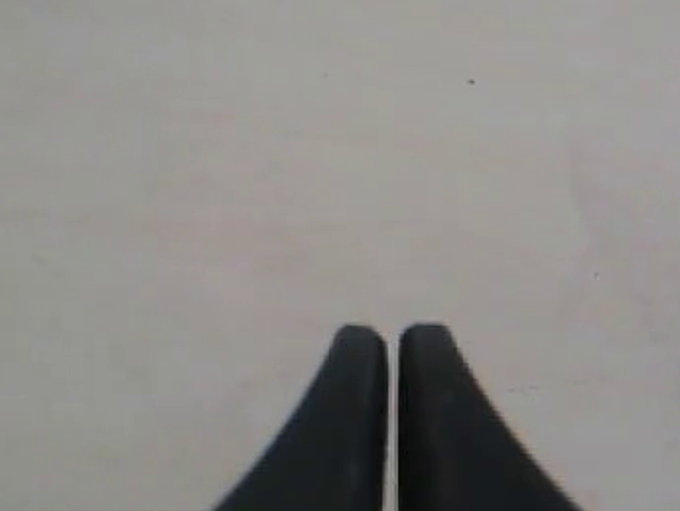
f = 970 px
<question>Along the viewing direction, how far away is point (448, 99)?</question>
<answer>Roughly 508 mm.</answer>
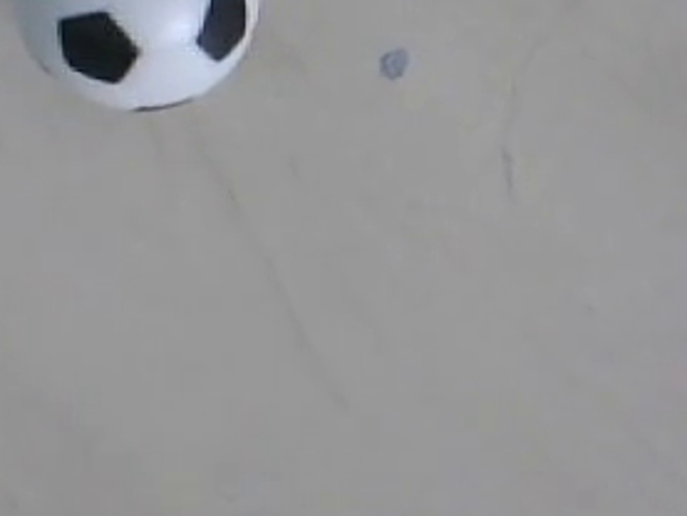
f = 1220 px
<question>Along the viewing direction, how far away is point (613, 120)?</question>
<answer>Roughly 195 mm.</answer>
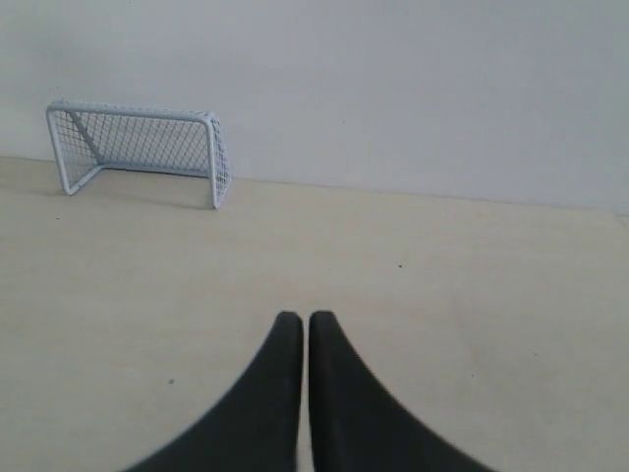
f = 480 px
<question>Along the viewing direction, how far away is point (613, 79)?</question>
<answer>Roughly 560 mm.</answer>
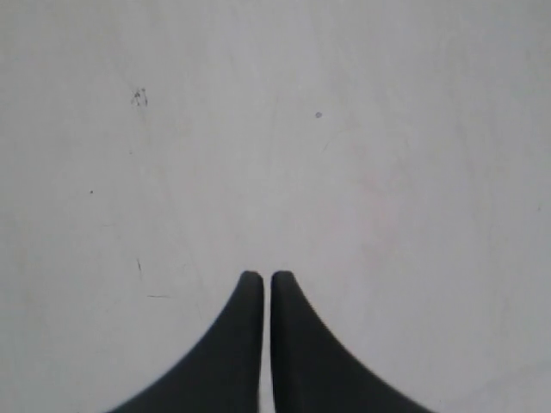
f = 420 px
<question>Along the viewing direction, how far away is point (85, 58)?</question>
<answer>Roughly 280 mm.</answer>
